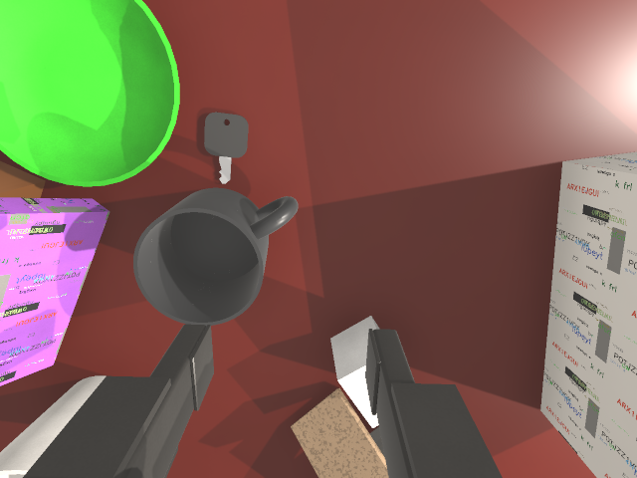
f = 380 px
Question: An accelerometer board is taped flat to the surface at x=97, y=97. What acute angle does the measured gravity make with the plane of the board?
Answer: About 90 deg

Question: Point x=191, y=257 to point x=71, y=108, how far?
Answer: About 11.9 cm

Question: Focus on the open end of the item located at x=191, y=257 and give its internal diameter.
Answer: About 6.7 cm

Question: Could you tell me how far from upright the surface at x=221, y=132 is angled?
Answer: About 90 deg

